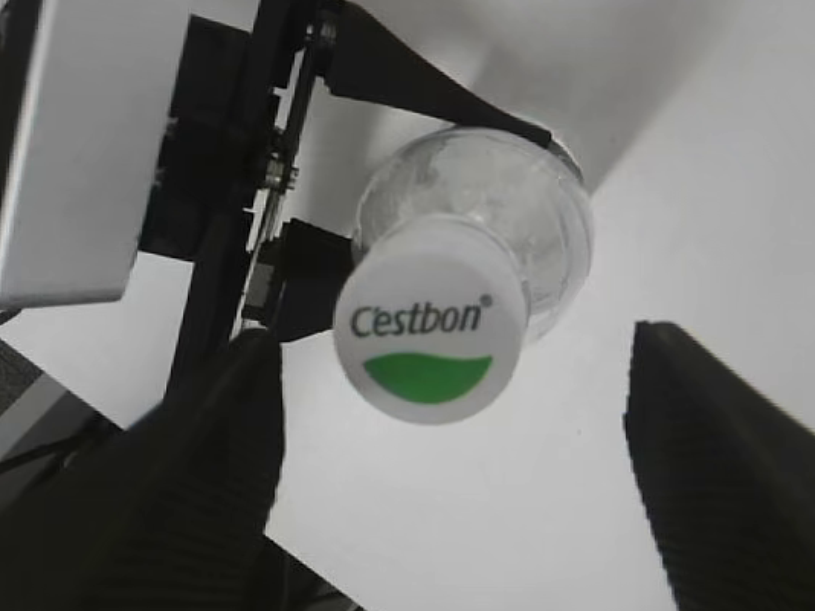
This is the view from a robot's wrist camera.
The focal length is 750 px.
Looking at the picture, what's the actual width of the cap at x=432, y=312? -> 30 millimeters
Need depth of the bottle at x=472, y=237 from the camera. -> 129 millimeters
